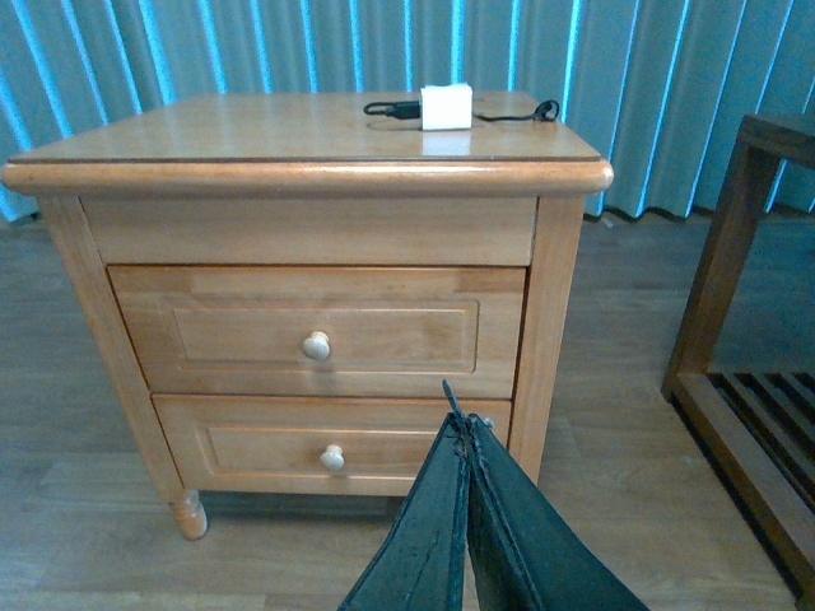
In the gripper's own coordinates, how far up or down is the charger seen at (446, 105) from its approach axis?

0.1 centimeters up.

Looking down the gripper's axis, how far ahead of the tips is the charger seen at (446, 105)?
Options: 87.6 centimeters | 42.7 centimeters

42.7 centimeters

